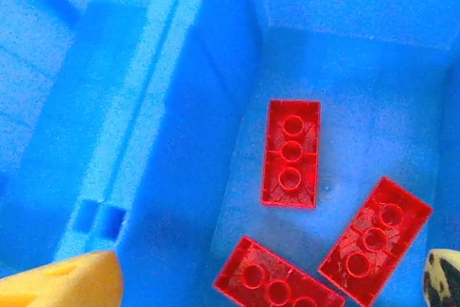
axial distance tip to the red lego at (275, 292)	7.3 centimeters
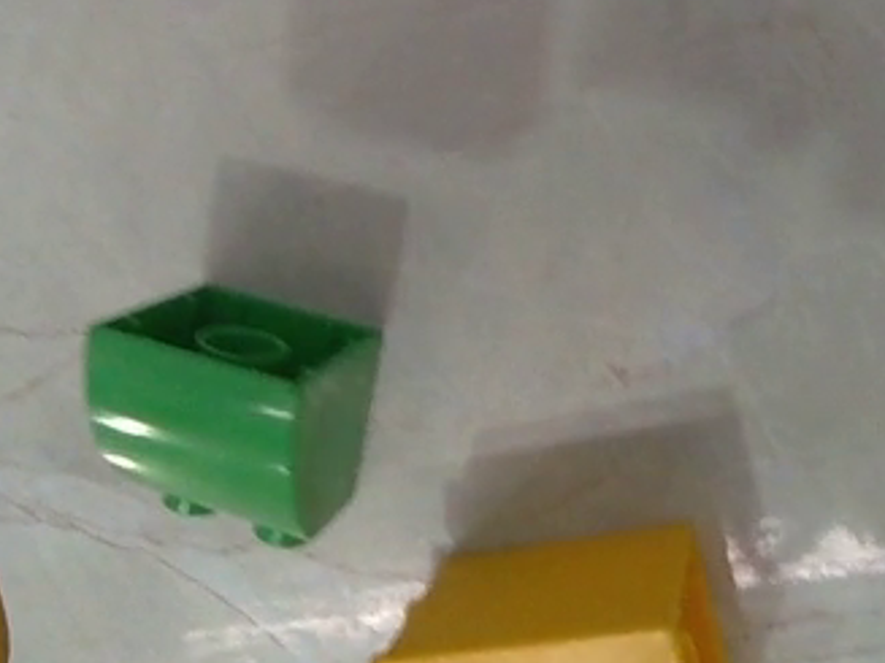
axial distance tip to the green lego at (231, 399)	4.3 centimeters
